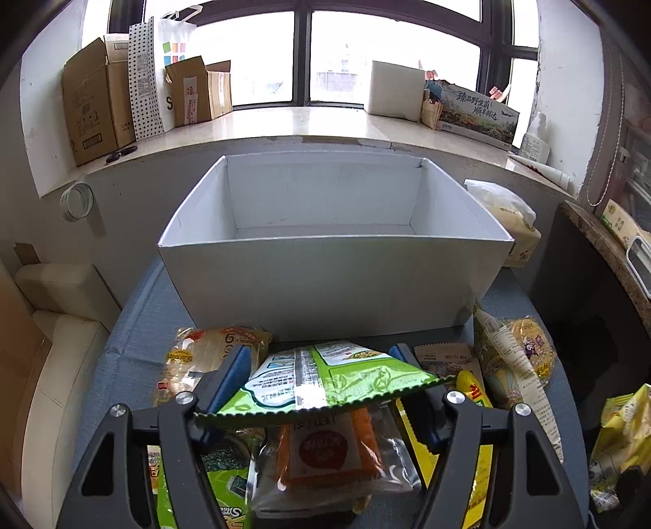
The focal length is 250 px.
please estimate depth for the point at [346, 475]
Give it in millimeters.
97 mm
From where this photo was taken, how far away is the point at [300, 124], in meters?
0.419 m
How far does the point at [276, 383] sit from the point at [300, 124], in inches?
18.9 in
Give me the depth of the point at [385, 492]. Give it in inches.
3.5 in
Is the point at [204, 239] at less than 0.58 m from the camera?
Yes
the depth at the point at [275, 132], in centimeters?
36.2 cm
